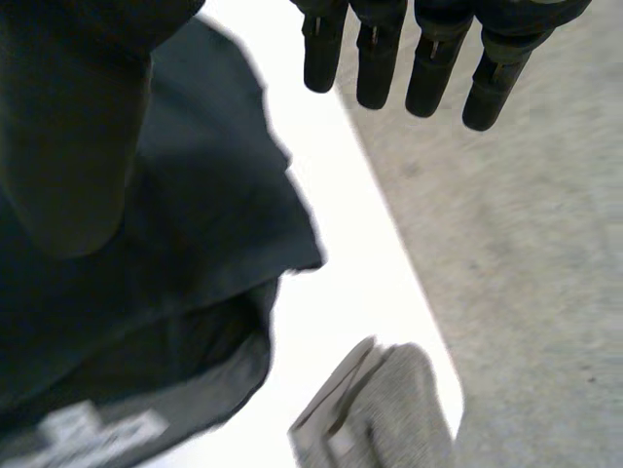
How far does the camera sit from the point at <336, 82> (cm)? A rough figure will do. Roughly 75 cm.
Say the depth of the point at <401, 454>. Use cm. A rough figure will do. About 34 cm from the camera.
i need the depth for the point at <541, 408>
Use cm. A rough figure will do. Approximately 67 cm.
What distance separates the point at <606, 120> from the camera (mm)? Estimated at 546 mm.
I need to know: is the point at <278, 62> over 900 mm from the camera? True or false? False.
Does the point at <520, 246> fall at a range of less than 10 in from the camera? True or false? False.
